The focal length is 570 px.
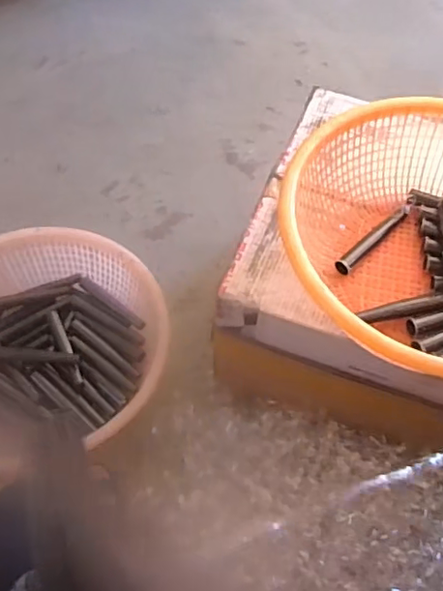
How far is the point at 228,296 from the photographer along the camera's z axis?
74.6cm

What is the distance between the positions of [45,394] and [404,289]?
0.583m

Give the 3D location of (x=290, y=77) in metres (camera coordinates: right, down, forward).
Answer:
(0.171, -0.522, 1.400)

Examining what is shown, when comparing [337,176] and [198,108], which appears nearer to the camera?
[337,176]

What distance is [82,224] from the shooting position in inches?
45.85

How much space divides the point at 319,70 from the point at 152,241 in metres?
0.636

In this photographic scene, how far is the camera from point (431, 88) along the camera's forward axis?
1364mm

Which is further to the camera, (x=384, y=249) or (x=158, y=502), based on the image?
(x=158, y=502)

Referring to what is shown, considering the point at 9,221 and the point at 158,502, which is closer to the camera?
the point at 158,502

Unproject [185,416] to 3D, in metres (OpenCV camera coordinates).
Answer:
(-0.058, 0.205, 0.952)

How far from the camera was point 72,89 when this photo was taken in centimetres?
137.7

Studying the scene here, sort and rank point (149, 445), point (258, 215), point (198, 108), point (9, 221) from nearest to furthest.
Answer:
point (258, 215) → point (149, 445) → point (9, 221) → point (198, 108)

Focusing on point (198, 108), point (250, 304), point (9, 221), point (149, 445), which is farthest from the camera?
point (198, 108)

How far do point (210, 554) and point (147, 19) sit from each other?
4.244 ft

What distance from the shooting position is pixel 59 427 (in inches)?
36.29

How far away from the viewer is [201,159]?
4.170ft

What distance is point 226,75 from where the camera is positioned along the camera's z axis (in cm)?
140.6

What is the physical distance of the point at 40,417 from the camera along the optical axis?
925 mm

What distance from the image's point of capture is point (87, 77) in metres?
1.393

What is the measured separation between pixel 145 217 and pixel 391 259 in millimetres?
574

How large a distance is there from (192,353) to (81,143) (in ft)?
1.910

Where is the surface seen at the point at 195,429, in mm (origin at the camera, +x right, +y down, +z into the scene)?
(-40, 222, 928)

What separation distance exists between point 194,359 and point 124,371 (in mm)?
121
